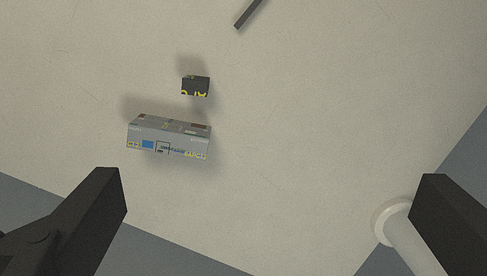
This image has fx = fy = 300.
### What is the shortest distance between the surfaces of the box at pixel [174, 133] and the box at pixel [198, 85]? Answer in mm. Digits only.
50

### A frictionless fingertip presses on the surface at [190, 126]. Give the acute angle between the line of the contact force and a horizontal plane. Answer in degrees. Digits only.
0

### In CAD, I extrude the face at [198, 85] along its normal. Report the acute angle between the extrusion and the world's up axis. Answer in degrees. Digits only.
0

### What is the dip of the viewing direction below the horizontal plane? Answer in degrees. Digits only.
72

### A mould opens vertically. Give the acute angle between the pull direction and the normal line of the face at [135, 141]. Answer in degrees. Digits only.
0

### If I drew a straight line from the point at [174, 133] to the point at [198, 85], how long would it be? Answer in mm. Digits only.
72

